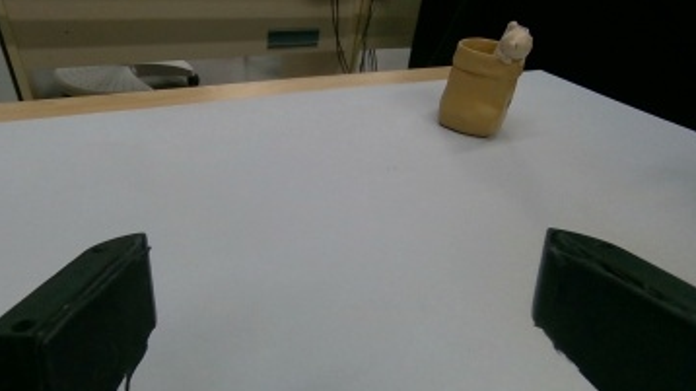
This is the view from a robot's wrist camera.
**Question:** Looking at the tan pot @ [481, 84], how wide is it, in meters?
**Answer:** about 0.061 meters

